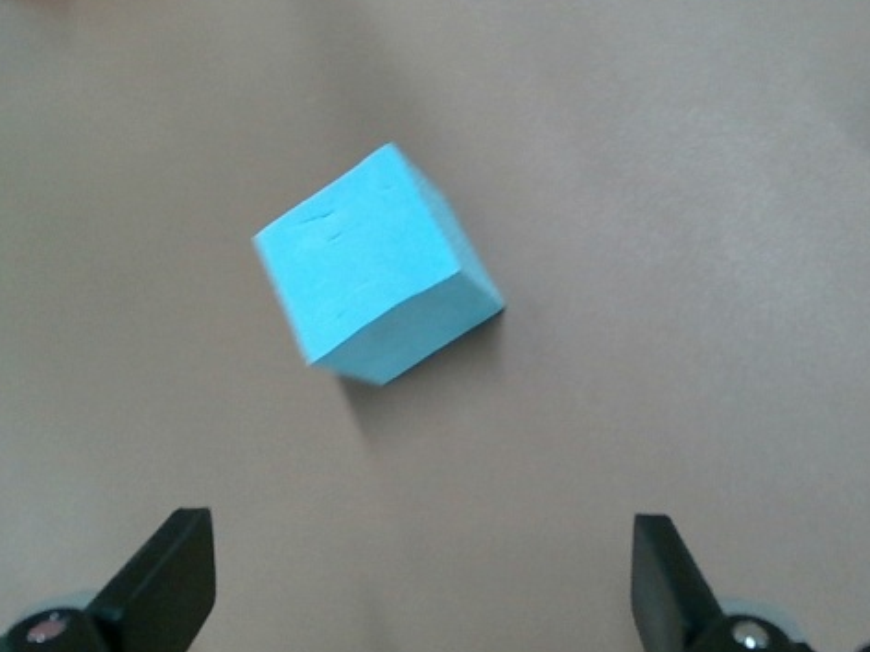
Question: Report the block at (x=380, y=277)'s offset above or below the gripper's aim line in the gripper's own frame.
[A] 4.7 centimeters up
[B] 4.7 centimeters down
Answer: [A] 4.7 centimeters up

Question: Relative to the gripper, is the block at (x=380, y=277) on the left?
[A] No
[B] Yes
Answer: [B] Yes

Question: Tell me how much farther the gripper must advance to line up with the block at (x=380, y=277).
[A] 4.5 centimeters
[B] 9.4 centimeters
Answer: [B] 9.4 centimeters

